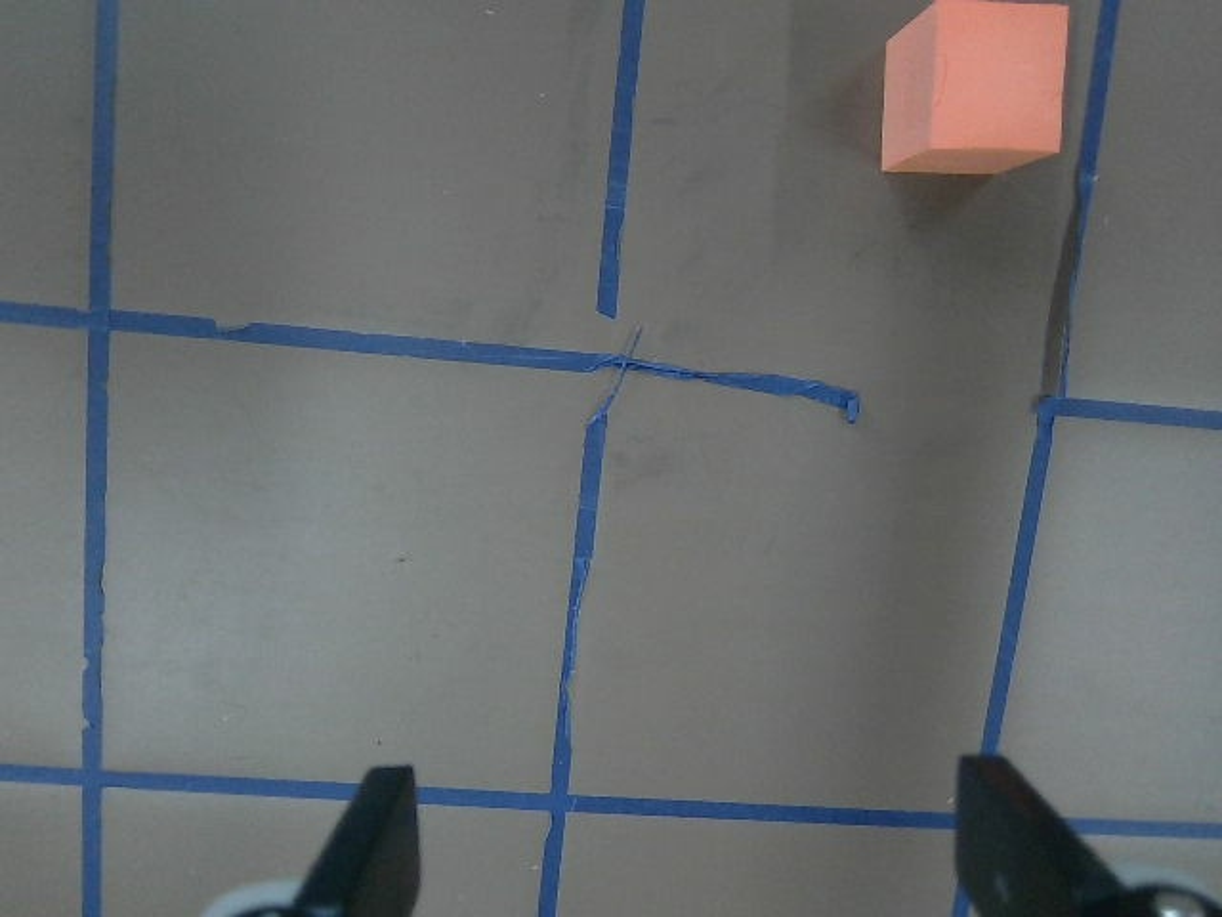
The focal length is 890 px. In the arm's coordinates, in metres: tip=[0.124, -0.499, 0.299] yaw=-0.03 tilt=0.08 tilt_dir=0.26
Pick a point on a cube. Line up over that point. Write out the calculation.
Cube: at (974, 94)
Spot straight below the gripper: (597, 518)
Offset right in the picture ≈ 0.165 m
Offset up in the picture ≈ 0.191 m
Picture right, in the arm's axes = (cos(yaw), sin(yaw)) = (cos(-0.03), sin(-0.03)) = (1.000, -0.030)
Picture up, in the arm's axes = (-sin(yaw), cos(yaw)) = (0.030, 1.000)
Move = offset right × picture right + offset up × picture up = 0.165 × (1.000, -0.030) + 0.191 × (0.030, 1.000) = (0.171, 0.186) m
Target = tip + move = (0.124, -0.499) + (0.171, 0.186) = (0.295, -0.313) m
Distance to move = √(0.171² + 0.186²) = 0.253 m
Already lined up (within 0.02 m)? 0.253 ≥ 0.02, so no
